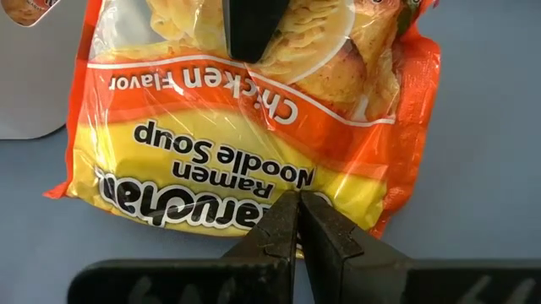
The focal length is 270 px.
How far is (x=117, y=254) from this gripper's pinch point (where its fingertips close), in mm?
83

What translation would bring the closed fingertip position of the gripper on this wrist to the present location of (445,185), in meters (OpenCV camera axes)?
(0.061, -0.006, 0.002)

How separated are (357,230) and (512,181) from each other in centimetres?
8.2

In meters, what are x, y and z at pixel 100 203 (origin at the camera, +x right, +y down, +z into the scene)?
(-0.065, 0.018, 0.102)

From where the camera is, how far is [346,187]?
10.4 cm

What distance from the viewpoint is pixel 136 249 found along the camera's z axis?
11.9 centimetres

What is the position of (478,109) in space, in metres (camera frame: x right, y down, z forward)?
(0.098, -0.022, 0.130)

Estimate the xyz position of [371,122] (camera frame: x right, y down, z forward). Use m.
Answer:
(0.038, -0.012, 0.105)

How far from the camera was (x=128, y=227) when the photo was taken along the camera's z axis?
4.98 inches

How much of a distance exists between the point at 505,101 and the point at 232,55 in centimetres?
13.1

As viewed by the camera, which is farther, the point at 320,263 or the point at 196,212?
the point at 196,212

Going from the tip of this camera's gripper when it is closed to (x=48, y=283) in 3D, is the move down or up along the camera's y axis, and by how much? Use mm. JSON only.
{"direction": "down", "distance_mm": 37}

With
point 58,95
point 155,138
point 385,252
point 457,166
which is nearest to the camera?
point 385,252

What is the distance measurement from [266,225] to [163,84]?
0.198ft

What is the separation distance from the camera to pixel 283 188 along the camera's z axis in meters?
0.101

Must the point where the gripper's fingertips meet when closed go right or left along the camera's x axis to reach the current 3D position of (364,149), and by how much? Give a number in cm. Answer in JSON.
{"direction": "right", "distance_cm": 2.5}

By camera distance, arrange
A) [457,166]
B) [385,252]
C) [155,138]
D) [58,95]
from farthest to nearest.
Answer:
[58,95]
[457,166]
[155,138]
[385,252]

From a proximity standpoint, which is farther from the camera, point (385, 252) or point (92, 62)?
point (92, 62)

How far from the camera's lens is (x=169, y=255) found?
0.116 m

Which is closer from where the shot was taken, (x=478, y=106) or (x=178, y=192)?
(x=178, y=192)

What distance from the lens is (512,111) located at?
0.126 meters

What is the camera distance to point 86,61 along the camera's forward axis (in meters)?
0.100

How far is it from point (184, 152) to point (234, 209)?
2.7 cm

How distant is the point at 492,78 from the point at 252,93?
0.129 m

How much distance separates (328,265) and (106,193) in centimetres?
8.2

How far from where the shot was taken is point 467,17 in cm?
16.9

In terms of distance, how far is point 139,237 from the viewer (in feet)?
0.402
